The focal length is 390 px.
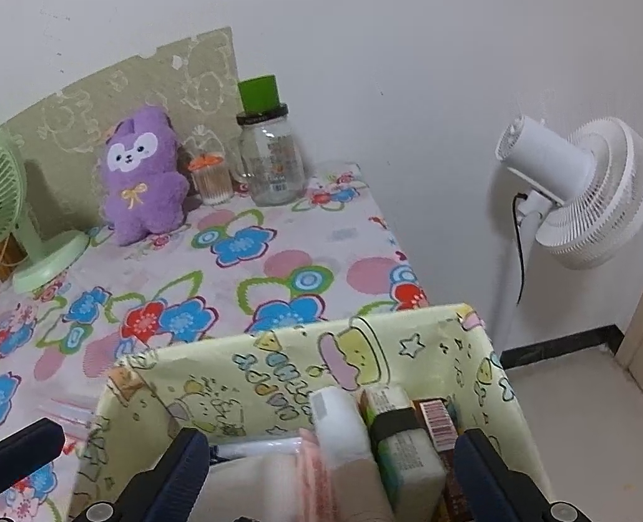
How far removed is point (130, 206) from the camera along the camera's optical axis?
52.5 centimetres

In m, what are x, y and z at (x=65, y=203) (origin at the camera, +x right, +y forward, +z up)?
(-0.499, 0.635, 0.138)

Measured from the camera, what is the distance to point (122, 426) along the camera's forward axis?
0.17m

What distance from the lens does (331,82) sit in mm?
599

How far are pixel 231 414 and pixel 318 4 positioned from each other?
60.0 centimetres

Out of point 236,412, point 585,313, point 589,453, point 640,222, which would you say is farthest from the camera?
point 585,313

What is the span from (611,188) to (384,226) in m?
0.36

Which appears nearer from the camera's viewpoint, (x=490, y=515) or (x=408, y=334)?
(x=490, y=515)

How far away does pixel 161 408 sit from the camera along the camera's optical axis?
0.657ft

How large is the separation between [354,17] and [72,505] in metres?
0.68

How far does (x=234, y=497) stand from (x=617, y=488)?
1.10 metres

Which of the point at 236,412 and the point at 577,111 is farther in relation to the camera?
the point at 577,111

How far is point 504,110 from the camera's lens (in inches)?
25.02

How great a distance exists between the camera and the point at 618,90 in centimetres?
59.6

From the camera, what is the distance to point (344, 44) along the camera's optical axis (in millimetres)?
564

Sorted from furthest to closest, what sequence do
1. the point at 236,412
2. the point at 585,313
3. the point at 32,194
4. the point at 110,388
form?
the point at 585,313
the point at 32,194
the point at 236,412
the point at 110,388

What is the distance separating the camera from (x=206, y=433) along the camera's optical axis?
0.707 ft

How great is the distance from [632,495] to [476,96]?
1065 millimetres

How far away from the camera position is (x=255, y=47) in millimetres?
554

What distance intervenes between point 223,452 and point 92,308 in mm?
328

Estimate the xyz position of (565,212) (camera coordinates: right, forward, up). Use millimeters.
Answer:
(397, 541, 97)

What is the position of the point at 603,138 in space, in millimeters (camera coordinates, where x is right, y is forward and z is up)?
(454, 490, 228)

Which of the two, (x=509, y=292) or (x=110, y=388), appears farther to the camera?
(x=509, y=292)
